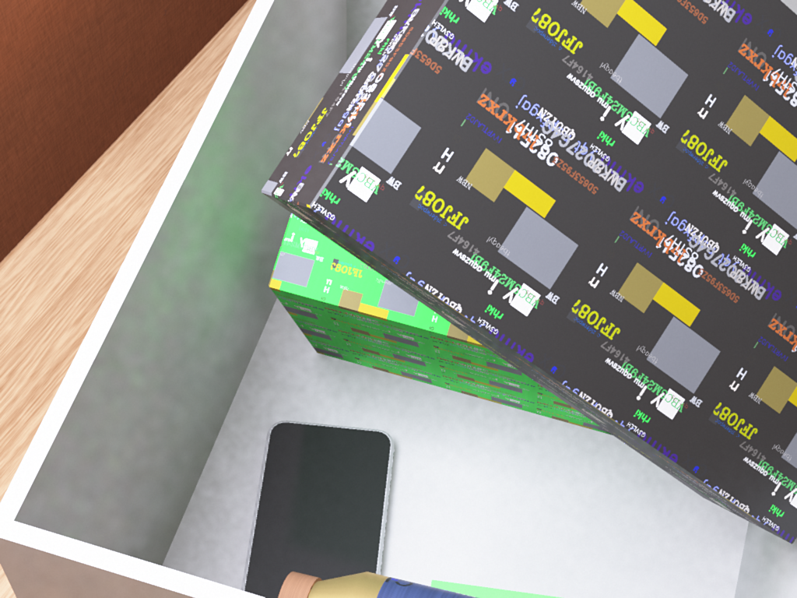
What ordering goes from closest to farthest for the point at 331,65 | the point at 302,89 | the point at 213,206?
the point at 213,206 → the point at 302,89 → the point at 331,65

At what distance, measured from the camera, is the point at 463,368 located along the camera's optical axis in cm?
73.9

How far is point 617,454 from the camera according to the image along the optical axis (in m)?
0.802

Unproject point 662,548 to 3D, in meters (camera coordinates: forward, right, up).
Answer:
(0.771, 0.138, -0.131)

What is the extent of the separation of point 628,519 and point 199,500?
22.7 cm

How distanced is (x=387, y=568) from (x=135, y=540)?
0.137m

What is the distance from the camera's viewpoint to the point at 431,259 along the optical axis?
0.495 metres

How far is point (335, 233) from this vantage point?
1.673 ft

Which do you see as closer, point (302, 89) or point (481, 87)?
point (481, 87)

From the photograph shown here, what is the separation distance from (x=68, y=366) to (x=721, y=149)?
435mm

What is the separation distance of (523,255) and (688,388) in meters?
0.084

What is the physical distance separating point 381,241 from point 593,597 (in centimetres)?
33.4

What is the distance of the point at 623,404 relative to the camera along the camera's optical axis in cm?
52.8

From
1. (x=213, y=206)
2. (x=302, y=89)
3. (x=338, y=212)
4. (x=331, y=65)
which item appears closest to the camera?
(x=338, y=212)

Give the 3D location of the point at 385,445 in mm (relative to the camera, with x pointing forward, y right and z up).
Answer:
(791, -7, -79)

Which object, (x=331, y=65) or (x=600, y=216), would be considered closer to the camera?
(x=600, y=216)

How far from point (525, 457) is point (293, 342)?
0.147 metres

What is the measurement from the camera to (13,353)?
32.69 inches

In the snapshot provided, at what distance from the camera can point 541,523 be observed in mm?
777

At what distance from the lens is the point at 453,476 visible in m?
0.791

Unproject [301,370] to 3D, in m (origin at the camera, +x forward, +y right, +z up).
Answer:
(0.826, -0.054, -0.040)

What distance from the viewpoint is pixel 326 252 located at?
2.225 feet
